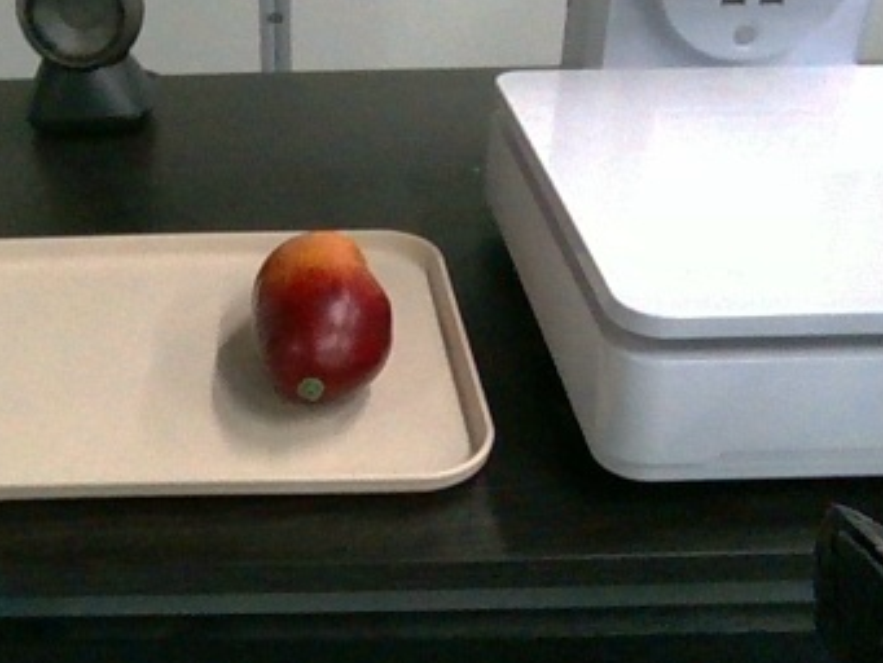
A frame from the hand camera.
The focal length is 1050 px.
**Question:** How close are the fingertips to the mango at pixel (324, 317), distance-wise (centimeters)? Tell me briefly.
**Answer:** About 35.5 cm straight-line.

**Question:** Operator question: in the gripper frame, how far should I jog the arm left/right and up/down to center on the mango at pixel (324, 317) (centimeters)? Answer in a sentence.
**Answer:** It's 0.7 cm to the right and 16.4 cm down in the gripper's frame.

